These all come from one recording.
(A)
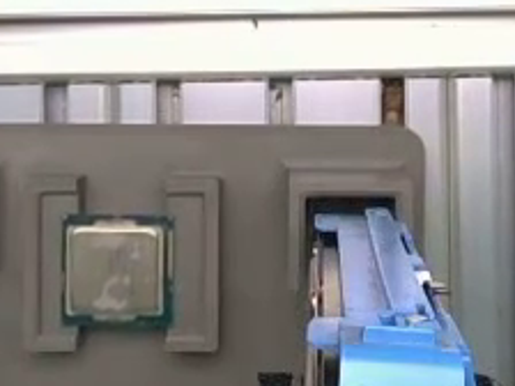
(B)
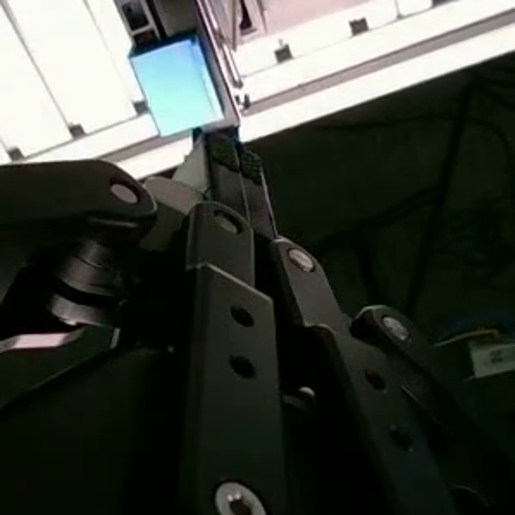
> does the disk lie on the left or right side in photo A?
Right
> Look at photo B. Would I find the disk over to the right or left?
Left
